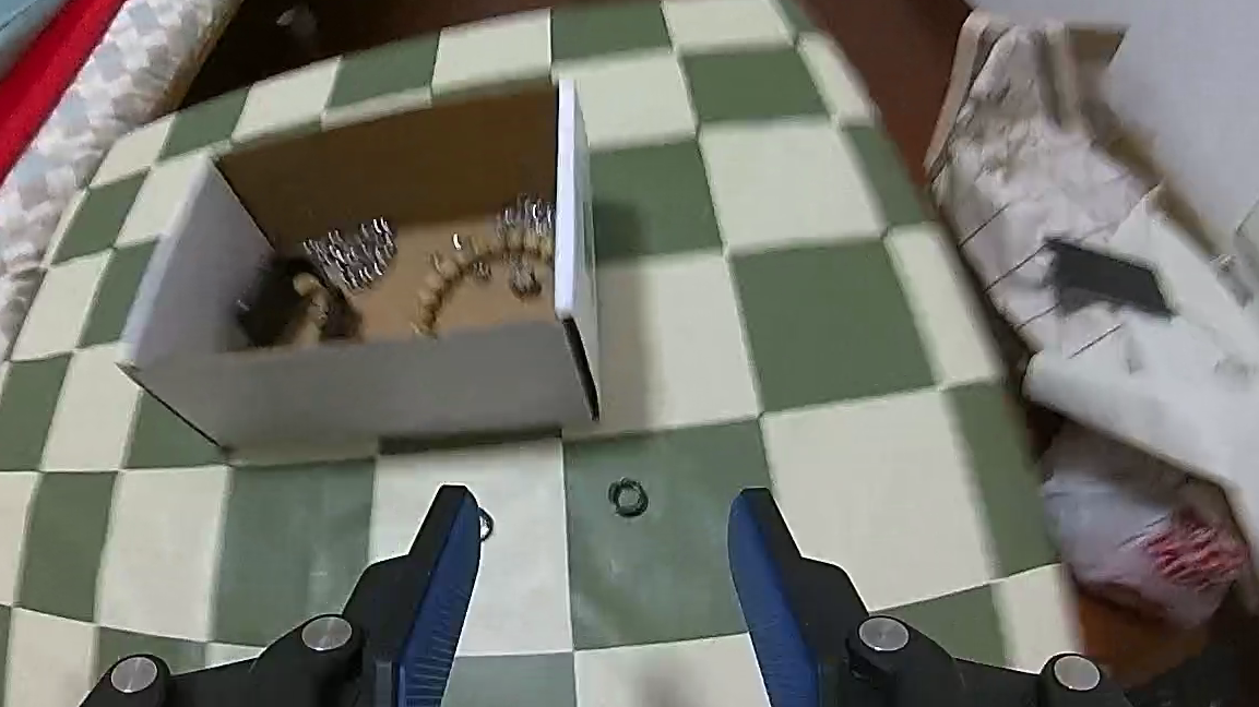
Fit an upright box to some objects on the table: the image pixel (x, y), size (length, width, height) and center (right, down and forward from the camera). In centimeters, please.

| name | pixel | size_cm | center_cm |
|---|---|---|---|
| white cardboard box | [495, 360] | [18.5, 12.9, 7.1] | [-10.4, -3.4, 25.7] |

